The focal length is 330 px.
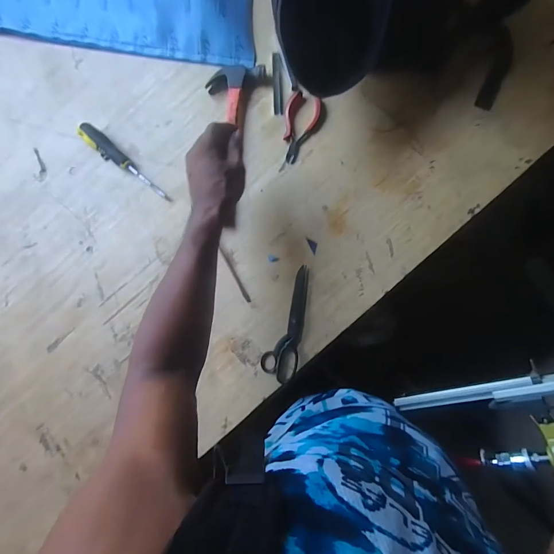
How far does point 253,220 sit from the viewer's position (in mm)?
563

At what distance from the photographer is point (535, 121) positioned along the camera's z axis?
0.531 m

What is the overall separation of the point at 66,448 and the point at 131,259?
0.348 metres

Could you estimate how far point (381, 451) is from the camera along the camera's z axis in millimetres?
331

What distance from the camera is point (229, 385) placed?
55.7 centimetres

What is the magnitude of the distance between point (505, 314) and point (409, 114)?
3.771ft

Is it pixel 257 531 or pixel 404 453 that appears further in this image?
pixel 404 453

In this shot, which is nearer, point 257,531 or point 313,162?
point 257,531

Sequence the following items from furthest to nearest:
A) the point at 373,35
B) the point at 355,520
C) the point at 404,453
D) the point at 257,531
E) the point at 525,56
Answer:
1. the point at 525,56
2. the point at 373,35
3. the point at 404,453
4. the point at 355,520
5. the point at 257,531

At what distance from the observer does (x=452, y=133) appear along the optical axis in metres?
0.546

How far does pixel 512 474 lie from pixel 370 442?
105.6 cm

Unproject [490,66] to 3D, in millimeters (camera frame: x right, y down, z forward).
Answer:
(349, -346, 538)

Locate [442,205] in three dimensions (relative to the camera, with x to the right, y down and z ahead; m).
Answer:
(0.271, -0.118, 0.536)

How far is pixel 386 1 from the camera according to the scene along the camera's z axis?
414 millimetres

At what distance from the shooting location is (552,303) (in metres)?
1.242

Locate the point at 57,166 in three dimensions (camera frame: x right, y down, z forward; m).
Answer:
(-0.402, -0.202, 0.600)

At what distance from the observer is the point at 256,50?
0.581 meters

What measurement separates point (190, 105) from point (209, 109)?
0.037m

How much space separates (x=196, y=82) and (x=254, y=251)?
324 mm

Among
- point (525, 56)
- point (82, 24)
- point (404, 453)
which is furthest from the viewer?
point (82, 24)

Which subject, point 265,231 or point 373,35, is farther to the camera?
point 265,231

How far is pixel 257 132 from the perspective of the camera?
0.573m

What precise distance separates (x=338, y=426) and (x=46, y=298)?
551 mm
